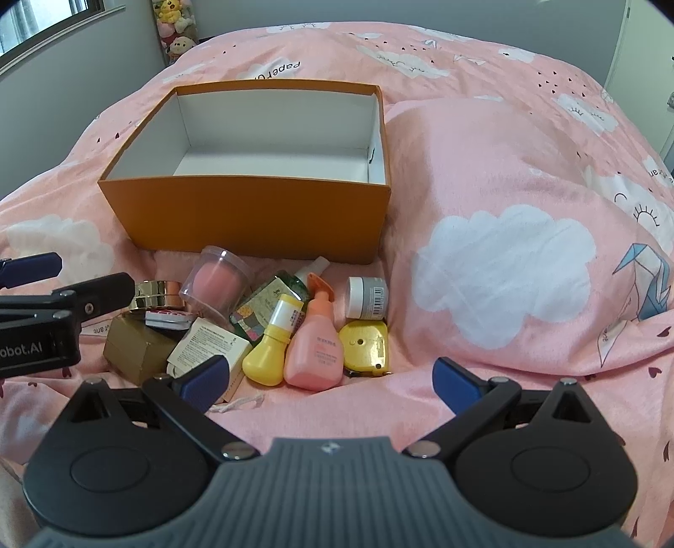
Give me the depth of the pink bedspread at pixel <506, 253>. (in meters) A rough figure will do. Leave out the unit.
Answer:
0.21
